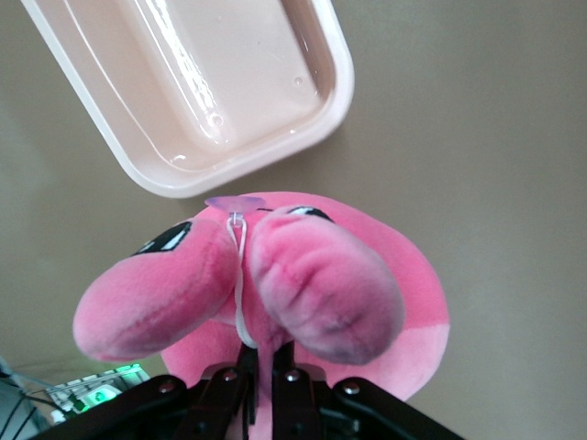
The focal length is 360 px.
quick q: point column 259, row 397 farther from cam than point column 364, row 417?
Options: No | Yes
Yes

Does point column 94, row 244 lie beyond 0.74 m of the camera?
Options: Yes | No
No

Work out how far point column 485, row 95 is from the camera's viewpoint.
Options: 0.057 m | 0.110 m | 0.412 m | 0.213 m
0.412 m

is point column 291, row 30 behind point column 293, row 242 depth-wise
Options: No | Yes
Yes

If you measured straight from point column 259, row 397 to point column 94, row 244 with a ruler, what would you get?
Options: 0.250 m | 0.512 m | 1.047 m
0.512 m

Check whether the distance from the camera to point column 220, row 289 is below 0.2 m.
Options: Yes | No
Yes

